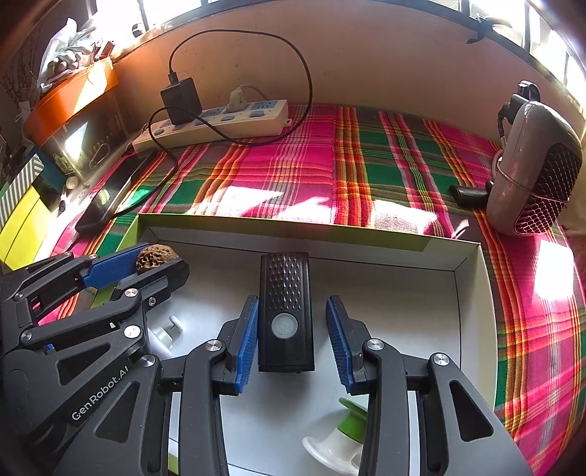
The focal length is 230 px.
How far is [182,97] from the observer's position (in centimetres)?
23.9

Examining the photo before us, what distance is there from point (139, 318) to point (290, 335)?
71 mm

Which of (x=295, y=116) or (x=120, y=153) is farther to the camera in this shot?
(x=120, y=153)

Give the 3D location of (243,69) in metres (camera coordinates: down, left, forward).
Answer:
(-0.292, 0.079, 0.284)

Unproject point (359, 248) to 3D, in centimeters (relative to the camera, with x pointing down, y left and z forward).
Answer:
(0.2, -4.1, 13.0)

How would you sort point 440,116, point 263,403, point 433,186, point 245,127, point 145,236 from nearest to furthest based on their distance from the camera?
point 263,403, point 145,236, point 433,186, point 245,127, point 440,116

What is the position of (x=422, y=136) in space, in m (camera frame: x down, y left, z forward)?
(-0.151, -0.181, 0.247)

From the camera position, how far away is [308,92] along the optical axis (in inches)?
12.00

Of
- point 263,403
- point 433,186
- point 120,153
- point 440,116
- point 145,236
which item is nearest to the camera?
point 263,403

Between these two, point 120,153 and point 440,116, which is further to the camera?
point 120,153

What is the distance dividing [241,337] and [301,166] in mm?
175

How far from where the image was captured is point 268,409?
0.098m

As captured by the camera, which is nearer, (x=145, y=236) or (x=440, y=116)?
(x=145, y=236)

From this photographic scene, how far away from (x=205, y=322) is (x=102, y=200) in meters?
0.236

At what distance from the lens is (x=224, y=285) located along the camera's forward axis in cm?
14.3

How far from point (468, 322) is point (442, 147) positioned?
0.241 m

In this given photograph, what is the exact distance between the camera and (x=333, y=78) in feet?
0.912

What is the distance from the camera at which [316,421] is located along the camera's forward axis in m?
0.092

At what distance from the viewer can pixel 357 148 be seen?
22.9cm

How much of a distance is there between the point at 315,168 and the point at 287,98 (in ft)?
0.674

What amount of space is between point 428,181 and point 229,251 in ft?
0.653

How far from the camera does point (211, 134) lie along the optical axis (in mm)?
260

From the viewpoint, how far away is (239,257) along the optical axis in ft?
0.502
